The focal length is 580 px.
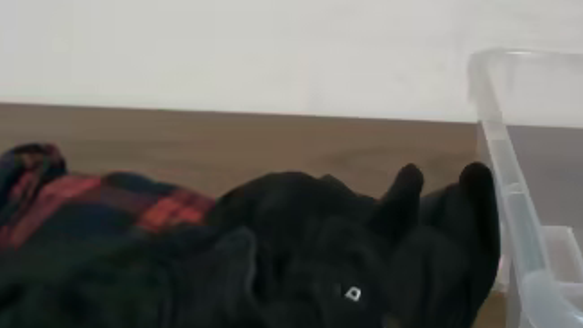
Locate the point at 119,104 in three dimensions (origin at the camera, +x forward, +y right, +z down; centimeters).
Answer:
(65.6, -17.6, -6.1)

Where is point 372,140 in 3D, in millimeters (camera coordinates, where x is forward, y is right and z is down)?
(573, 81, -23)

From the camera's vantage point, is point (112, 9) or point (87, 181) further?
point (112, 9)

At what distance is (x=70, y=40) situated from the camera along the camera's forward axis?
24.99 inches

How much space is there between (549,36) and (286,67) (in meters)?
0.27

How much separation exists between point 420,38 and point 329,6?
3.75 inches

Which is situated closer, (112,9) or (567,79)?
(567,79)

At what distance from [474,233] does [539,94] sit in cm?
12.6

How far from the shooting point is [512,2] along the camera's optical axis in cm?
55.0

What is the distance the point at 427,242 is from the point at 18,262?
0.665 feet

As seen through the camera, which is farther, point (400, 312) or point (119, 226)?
point (119, 226)

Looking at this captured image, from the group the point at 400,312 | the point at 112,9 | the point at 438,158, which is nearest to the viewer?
the point at 400,312

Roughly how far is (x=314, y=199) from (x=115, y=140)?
0.28 meters

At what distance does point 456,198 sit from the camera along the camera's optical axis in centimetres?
32.9

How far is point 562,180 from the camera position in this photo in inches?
15.77

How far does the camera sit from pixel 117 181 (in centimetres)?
41.1

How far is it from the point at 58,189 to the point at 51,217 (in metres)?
0.04

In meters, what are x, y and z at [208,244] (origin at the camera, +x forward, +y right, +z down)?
(0.321, -0.043, 0.044)

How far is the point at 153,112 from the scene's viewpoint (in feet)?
2.09

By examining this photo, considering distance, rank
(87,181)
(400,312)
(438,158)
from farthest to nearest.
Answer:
(438,158) > (87,181) > (400,312)

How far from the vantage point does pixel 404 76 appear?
1.966 feet

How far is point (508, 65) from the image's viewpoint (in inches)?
14.42

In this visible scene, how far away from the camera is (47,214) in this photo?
0.37 meters
